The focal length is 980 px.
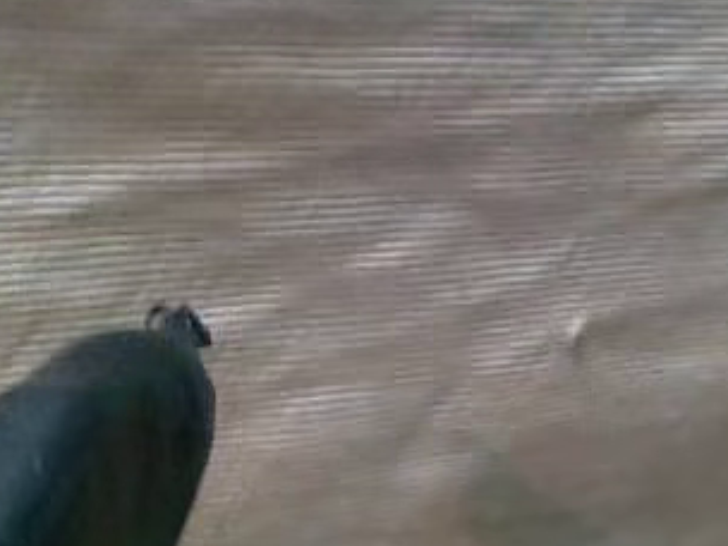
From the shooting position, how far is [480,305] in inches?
6.41

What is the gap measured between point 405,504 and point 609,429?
44 millimetres

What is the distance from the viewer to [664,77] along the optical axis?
151 mm

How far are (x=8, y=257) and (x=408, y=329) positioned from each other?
2.41 inches

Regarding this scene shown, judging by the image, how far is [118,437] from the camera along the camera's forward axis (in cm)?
7.8

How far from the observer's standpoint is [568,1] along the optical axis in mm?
139

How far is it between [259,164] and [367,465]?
60 mm

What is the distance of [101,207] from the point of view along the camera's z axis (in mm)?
132

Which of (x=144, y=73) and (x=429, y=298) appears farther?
(x=429, y=298)

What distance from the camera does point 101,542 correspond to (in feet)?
0.247

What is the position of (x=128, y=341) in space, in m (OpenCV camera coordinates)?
(-0.022, 0.006, 0.093)

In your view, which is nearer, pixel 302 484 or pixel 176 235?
pixel 176 235

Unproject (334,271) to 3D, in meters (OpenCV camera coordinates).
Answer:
(-0.004, 0.000, 0.149)

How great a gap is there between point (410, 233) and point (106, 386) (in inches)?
3.06

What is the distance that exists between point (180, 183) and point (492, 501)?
92 millimetres

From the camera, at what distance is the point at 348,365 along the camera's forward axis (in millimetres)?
157

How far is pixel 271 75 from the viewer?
5.14 inches

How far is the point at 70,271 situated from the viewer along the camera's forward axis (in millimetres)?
135

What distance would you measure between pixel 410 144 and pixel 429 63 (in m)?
0.013

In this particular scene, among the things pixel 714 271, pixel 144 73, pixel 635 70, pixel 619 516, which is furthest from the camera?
pixel 619 516

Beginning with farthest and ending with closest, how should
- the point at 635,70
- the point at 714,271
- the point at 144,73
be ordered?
the point at 714,271 > the point at 635,70 > the point at 144,73

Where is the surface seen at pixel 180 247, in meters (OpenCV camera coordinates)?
(-0.025, -0.004, 0.139)

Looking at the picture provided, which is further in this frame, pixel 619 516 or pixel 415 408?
pixel 619 516
